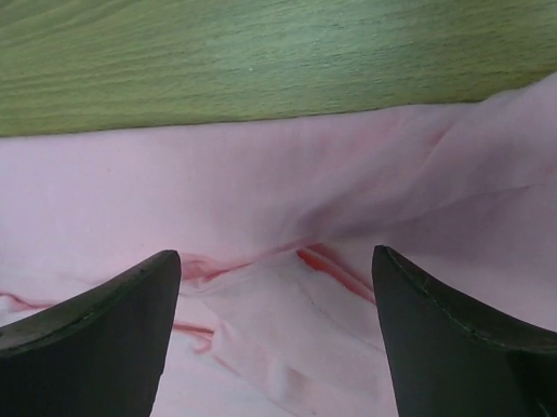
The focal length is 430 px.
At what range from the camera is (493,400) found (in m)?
0.06

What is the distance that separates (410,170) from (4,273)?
1.062 ft

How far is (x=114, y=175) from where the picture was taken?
23.2 centimetres

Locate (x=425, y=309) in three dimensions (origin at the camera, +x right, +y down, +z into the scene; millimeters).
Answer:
(32, 22, 93)

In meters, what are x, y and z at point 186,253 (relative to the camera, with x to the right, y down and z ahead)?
(-0.049, 0.024, 0.228)

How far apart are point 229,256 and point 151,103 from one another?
0.08 metres

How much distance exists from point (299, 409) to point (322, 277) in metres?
0.09

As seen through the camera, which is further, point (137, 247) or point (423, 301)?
point (137, 247)

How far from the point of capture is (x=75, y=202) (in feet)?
0.84

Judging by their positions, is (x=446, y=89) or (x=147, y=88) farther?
(x=147, y=88)

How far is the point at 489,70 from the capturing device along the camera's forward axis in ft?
0.43

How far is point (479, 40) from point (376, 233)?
78 mm

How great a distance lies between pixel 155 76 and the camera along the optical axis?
7.60 inches

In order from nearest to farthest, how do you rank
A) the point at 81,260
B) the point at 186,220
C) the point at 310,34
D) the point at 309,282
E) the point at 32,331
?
the point at 32,331 → the point at 310,34 → the point at 309,282 → the point at 186,220 → the point at 81,260

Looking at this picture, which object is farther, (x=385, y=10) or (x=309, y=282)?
(x=309, y=282)

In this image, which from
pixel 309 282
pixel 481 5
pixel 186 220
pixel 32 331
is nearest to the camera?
pixel 32 331

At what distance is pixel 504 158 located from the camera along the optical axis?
0.454ft

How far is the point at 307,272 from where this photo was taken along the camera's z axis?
0.20 meters

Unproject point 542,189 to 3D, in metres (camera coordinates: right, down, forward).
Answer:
(0.086, -0.006, 0.136)

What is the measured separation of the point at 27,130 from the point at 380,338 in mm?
228

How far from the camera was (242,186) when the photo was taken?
0.19m

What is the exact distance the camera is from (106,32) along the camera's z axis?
197 millimetres

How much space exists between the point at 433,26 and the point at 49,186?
0.23 metres
